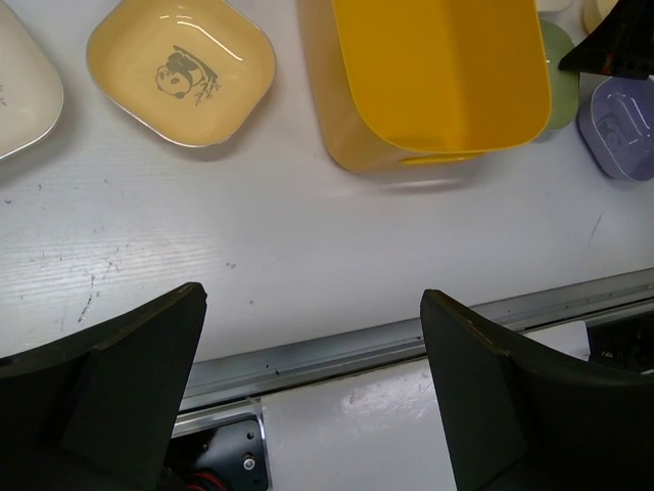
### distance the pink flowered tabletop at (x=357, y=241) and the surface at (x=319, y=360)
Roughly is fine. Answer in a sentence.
This photo doesn't show any pink flowered tabletop.

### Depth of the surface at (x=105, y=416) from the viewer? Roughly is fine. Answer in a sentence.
The surface at (x=105, y=416) sits 0.09 metres from the camera.

